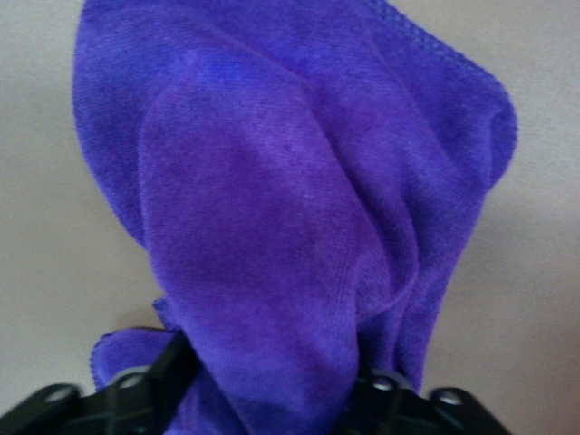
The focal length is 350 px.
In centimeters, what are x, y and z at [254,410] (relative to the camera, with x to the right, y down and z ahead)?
(-1.3, 6.4, 11.6)

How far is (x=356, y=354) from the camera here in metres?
0.117

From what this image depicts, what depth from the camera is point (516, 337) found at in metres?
0.149

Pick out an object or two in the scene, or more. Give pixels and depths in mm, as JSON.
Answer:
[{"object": "cloth", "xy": [291, 198], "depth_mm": 112}]

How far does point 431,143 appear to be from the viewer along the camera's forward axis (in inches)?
4.80

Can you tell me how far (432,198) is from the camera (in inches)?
4.79

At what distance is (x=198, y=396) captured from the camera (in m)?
0.132

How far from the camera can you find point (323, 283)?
0.113 meters

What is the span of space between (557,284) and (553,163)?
0.050 meters

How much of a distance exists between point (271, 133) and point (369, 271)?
0.056 m

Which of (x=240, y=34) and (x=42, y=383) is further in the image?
(x=42, y=383)

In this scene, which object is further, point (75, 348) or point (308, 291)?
point (75, 348)

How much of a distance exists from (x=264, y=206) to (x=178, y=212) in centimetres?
2.7

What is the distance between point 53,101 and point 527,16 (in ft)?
0.577

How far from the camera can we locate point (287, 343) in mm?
110

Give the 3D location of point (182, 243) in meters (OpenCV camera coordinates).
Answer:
(-0.035, 0.008, 0.111)

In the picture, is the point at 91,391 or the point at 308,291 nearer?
the point at 308,291

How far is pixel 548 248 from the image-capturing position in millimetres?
139
